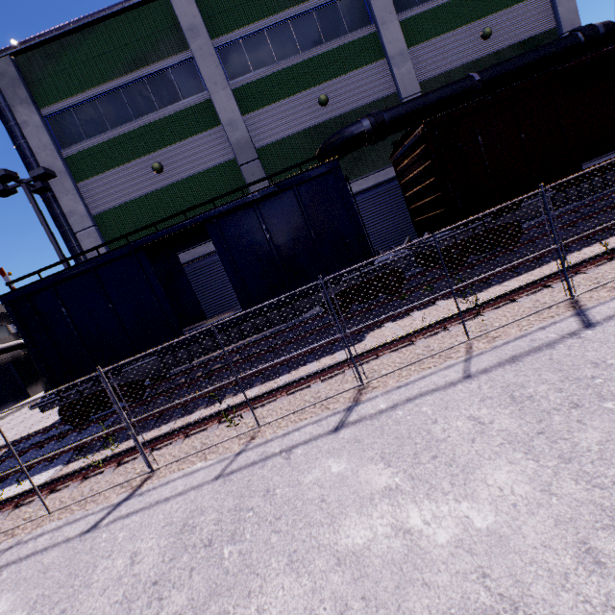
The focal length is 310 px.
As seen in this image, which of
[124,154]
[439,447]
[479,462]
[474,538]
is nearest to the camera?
[474,538]

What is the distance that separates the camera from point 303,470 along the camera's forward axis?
13.7 feet

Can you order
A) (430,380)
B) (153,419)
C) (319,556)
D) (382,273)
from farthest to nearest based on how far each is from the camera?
(382,273), (153,419), (430,380), (319,556)

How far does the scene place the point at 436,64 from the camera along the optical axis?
1411cm

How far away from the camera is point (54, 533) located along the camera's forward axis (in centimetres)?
506

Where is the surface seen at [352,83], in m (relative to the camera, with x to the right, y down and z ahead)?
(2.03, -10.20, 13.98)

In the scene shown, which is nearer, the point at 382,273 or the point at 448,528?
the point at 448,528

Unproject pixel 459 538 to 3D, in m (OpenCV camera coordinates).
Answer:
(1.39, 2.11, 2.81)

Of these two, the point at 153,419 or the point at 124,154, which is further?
the point at 124,154

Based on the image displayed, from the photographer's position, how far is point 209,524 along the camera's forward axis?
12.9ft

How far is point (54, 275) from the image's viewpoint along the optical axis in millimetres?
9289

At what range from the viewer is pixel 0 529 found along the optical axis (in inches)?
229

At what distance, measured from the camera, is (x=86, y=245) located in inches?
549

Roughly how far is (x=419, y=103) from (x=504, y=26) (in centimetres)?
634

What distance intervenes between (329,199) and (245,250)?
3.05 metres

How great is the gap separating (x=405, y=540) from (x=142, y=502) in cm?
418

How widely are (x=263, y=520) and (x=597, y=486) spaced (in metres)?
3.38

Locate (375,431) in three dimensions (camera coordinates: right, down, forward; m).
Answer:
(0.96, 1.77, 4.36)

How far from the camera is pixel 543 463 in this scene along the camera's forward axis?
3.14 m

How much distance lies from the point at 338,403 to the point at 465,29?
17977 mm

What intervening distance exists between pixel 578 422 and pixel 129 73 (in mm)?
18591

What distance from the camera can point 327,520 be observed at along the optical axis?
3373 mm

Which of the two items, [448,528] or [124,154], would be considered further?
[124,154]
